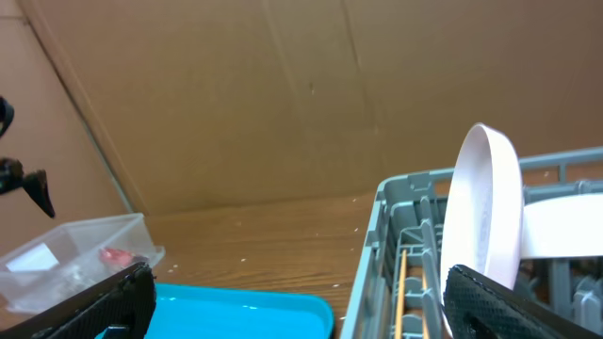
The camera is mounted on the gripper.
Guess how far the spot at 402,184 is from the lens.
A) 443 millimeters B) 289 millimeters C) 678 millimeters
A

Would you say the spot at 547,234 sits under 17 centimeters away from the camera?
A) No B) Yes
A

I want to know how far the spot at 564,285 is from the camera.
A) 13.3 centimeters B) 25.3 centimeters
B

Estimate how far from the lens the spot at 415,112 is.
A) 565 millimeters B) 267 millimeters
A

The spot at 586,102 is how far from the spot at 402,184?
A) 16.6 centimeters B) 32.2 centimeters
B

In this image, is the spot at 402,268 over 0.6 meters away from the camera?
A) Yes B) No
B

